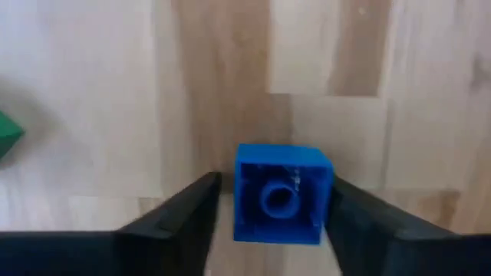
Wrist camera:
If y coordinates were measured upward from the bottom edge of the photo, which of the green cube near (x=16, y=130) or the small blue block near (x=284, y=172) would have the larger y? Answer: the green cube
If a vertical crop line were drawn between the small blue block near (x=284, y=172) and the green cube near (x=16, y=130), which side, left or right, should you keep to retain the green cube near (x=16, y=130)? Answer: left
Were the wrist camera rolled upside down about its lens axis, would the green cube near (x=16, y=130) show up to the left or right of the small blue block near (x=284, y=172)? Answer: right
